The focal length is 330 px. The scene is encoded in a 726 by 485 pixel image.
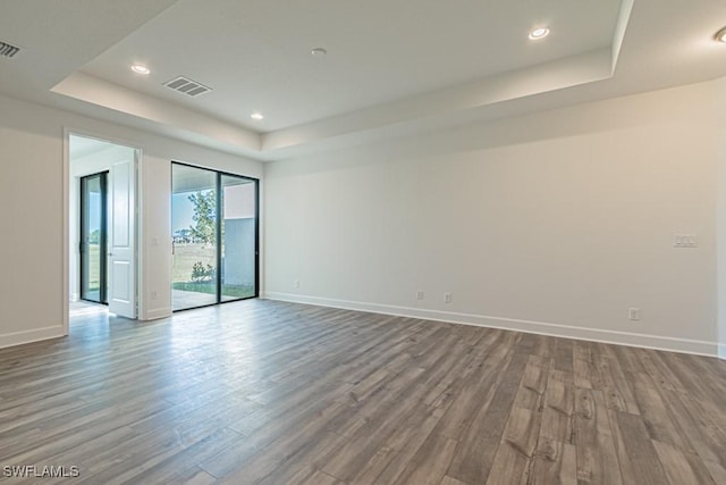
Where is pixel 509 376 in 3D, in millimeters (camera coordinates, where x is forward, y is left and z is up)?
(2943, -1297, -1182)

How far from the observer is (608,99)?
3916mm

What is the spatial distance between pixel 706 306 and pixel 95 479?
5293mm

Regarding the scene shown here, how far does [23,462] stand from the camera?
5.85 ft

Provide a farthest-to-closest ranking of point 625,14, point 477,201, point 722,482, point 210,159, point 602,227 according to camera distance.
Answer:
1. point 210,159
2. point 477,201
3. point 602,227
4. point 625,14
5. point 722,482

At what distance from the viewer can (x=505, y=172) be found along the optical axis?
4551mm

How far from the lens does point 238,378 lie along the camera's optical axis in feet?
9.43

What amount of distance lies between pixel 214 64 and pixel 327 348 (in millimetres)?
3331

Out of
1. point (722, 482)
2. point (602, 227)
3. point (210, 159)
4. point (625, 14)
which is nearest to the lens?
point (722, 482)

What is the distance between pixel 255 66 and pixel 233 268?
4.09 meters

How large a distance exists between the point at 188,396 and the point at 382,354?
5.95ft

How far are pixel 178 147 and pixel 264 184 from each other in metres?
1.86

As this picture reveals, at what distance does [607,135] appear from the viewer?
12.9 feet

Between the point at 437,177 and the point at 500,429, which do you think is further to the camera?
the point at 437,177

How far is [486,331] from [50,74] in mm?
5568

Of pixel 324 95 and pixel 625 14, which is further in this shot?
pixel 324 95

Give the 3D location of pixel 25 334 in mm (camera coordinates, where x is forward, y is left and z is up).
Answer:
(3857, 3904, -1063)

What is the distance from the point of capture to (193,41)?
3.17m

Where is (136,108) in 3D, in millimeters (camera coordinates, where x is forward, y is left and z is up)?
(4277, 2903, 1717)

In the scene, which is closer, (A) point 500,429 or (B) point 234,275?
(A) point 500,429

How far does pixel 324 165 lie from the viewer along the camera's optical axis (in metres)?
6.15

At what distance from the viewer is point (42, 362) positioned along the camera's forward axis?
3.23m

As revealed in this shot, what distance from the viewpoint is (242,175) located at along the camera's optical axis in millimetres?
6516
